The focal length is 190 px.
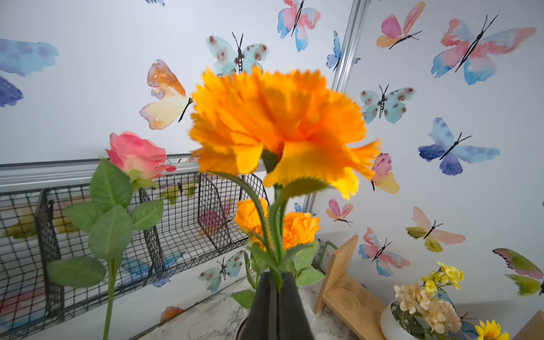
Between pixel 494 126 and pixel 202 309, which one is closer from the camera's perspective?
pixel 494 126

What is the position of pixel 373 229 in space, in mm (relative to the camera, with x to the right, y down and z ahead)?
(347, 183, 669)

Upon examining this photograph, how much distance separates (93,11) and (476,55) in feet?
2.389

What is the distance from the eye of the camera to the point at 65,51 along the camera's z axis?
255mm

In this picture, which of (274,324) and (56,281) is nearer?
(274,324)

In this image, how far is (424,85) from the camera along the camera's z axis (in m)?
0.506

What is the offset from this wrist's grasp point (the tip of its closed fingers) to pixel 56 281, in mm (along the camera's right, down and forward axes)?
(-222, 52, 98)

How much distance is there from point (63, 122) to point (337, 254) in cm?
61.7

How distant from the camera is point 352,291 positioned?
62.1cm

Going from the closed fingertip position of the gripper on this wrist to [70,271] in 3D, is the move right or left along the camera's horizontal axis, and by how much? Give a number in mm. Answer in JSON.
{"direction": "left", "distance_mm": 215}

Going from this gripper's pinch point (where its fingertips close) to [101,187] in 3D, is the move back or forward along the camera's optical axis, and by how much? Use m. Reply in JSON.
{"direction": "forward", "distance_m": 0.129}

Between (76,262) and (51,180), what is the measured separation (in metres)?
0.145

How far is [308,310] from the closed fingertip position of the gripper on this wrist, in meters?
0.634

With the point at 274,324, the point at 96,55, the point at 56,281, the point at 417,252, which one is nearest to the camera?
the point at 274,324

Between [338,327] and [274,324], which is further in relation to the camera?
[338,327]

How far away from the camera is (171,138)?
0.385 meters

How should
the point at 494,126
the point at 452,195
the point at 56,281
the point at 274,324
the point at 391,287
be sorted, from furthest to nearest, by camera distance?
the point at 391,287, the point at 452,195, the point at 494,126, the point at 56,281, the point at 274,324

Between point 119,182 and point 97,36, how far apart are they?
0.672 feet

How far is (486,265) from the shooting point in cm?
47.4

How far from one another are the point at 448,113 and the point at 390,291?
55.0 centimetres

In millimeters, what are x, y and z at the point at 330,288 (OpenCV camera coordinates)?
(180, 345, 611)

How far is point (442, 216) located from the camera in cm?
52.4

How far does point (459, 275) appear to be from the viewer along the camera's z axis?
0.380 metres

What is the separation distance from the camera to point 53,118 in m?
0.267

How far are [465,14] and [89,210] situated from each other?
0.787 meters

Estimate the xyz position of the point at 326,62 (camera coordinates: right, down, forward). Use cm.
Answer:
(16.0, -32.2, 59.0)

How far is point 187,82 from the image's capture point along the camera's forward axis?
36.7 centimetres
